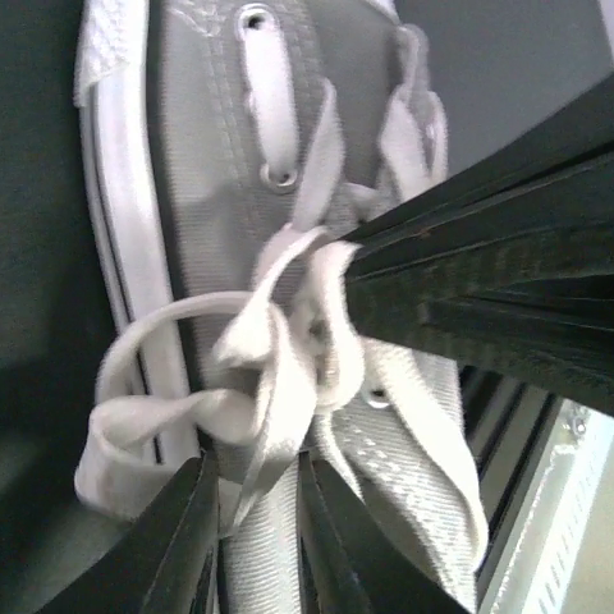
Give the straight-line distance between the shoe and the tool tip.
2.9in
